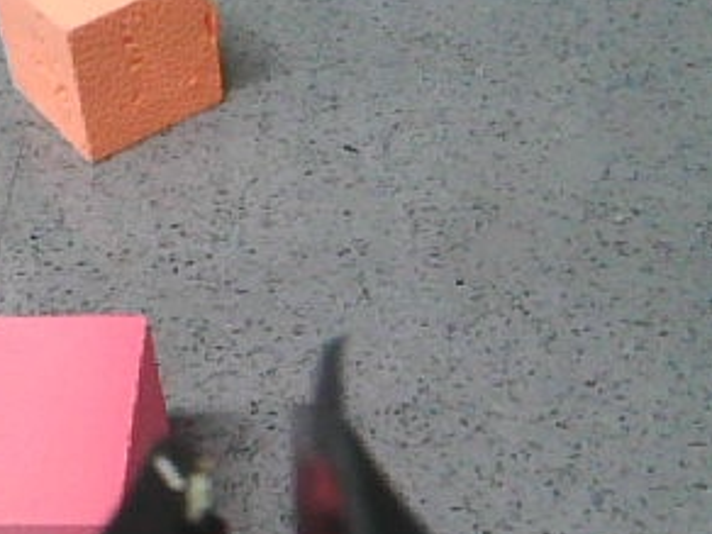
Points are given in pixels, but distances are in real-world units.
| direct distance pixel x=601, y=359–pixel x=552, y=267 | 1.5 inches |
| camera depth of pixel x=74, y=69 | 15.7 inches |
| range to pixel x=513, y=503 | 13.2 inches |
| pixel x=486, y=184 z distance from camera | 16.6 inches |
